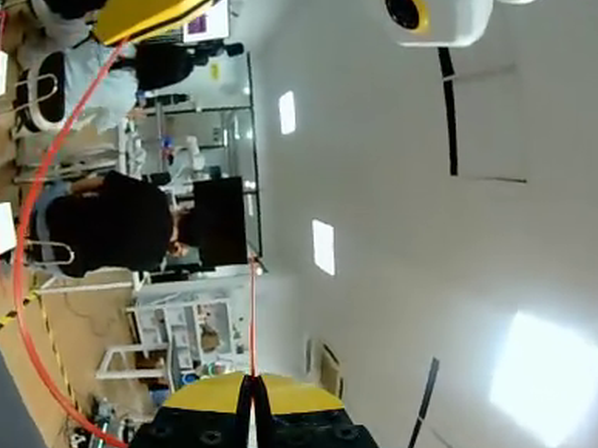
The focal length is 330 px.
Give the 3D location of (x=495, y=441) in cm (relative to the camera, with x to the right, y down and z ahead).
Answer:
(126.4, 128.1, 139.0)

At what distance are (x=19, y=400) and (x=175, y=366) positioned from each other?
8.695ft

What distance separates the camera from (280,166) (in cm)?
536.1

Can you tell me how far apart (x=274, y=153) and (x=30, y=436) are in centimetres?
554.9

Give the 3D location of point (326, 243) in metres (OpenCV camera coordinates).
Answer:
(0.331, 0.226, 3.855)

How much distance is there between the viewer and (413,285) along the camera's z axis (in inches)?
91.87

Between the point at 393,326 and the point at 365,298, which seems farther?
the point at 365,298

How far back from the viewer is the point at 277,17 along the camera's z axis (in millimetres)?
4286

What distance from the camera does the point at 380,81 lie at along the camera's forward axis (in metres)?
2.44

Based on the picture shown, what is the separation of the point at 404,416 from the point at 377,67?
9.638 feet

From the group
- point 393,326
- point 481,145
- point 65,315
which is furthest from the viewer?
point 393,326

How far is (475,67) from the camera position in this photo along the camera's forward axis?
4.905 feet

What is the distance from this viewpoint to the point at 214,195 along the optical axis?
2175 millimetres

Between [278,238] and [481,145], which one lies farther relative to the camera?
[278,238]

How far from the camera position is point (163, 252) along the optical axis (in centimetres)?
142.8

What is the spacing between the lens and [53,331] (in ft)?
5.58

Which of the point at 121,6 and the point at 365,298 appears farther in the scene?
the point at 365,298

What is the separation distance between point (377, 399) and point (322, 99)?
325.1 centimetres

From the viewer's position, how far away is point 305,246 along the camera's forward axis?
4546 millimetres

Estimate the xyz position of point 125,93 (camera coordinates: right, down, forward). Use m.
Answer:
(-0.673, -0.534, 1.095)

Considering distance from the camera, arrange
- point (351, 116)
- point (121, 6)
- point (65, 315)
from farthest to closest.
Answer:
point (351, 116) > point (65, 315) > point (121, 6)

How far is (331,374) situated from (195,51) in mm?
4039

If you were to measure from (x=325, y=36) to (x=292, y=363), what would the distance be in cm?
486.0
